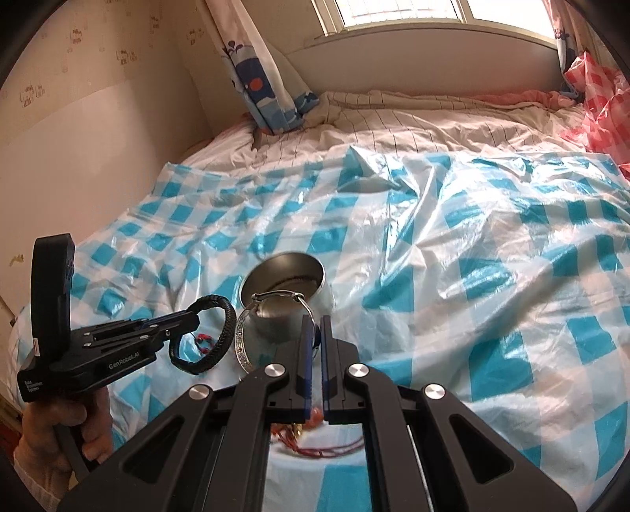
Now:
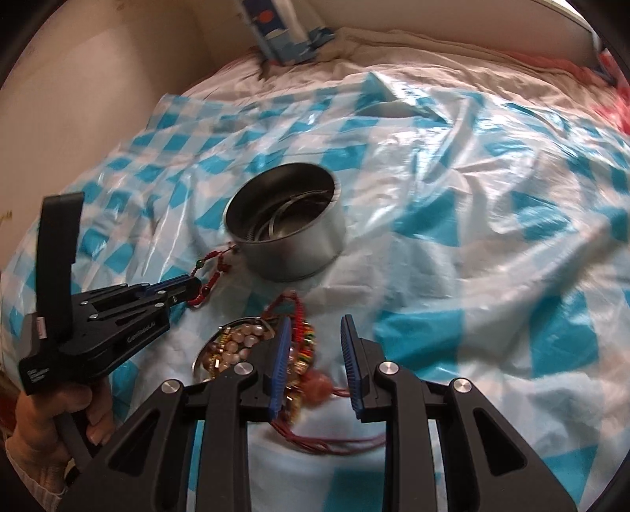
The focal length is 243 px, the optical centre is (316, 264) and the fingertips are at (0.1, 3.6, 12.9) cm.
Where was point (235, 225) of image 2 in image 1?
[247, 304]
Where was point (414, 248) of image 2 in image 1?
[378, 317]
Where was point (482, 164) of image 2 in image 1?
[438, 236]
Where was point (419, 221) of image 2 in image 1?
[382, 296]
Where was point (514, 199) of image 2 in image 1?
[461, 267]
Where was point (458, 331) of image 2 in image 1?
[409, 373]
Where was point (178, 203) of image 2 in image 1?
[193, 278]
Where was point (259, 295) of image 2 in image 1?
[266, 355]
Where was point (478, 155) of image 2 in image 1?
[438, 227]
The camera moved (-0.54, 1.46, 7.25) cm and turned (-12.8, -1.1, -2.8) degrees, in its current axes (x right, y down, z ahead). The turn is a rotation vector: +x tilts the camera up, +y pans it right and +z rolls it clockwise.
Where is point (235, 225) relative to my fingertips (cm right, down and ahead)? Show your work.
Same point in image 1: (247, 304)
Lens distortion: too large to triangulate
Depth ~ 19.7 cm
Right of the camera ~ -6.9 cm
Down from the camera ~ -3.3 cm
Offset = (right, down, depth) - fingertips = (-6.9, -3.3, 19.7) - (0.1, 3.6, 12.9) = (-7.0, -6.9, 6.8) cm
Between the fingers? no
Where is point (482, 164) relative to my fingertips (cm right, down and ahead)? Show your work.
Same point in image 1: (438, 236)
Lens distortion: too large to triangulate
Depth ~ 18.8 cm
Right of the camera ~ 16.8 cm
Down from the camera ~ -10.2 cm
Offset = (right, down, depth) - fingertips = (16.8, -10.2, 18.8) - (0.1, 3.6, 12.9) = (16.7, -13.8, 5.9) cm
Between the fingers? no
